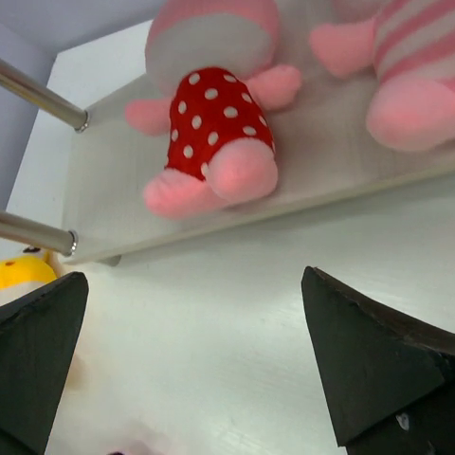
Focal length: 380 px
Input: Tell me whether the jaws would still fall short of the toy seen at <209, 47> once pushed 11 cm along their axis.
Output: yes
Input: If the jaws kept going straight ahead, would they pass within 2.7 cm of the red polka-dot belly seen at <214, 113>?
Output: yes
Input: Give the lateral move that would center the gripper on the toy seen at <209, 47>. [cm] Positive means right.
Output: 0.8
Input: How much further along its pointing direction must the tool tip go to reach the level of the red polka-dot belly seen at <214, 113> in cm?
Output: 12.4
